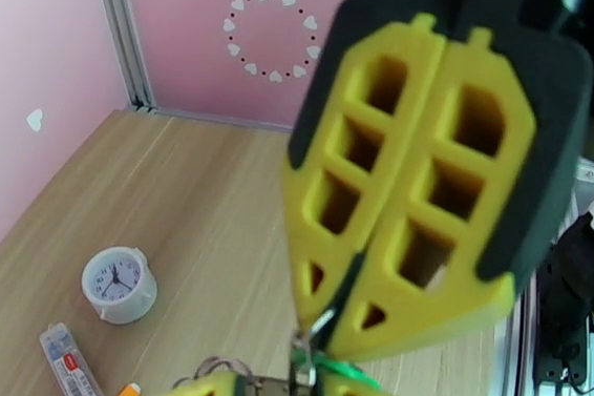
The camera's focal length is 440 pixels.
Guess how far the green key at (344,369) is from the lens. Answer in cm.
Answer: That's 8.6 cm.
What translation, sideways and vertical only, points the jaws at the green key at (344,369) (cm)?
Answer: 1.2 cm to the right and 0.7 cm up to line up with the green key at (344,369).
How far apart are the jaw tips and the small white clock at (117,285) (cm)?
Answer: Around 44.6 cm, I'd say.
